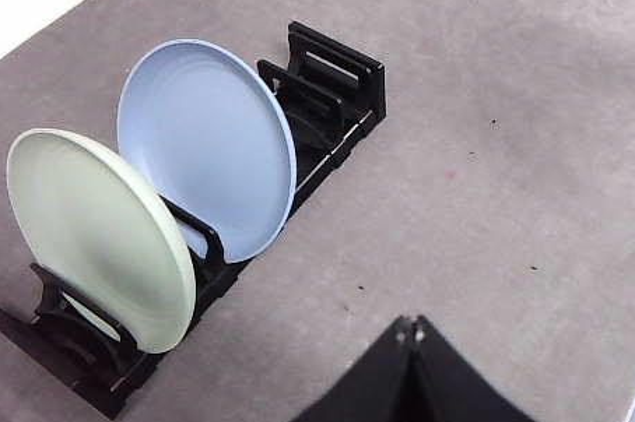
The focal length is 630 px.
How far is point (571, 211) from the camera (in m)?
0.644
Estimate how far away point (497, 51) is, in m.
0.773
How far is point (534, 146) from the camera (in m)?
0.691
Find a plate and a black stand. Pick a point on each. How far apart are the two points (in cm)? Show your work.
Plate: pixel (97, 225), depth ≈ 52.8 cm
Black stand: pixel (346, 109), depth ≈ 68.2 cm
Gap in the image plane ≈ 22.5 cm
Depth gap = 68.2 − 52.8 = 15.4 cm
Total distance = √(gap in the image plane² + depth gap²) = √(22.5² + 15.4²) = 27.3 cm
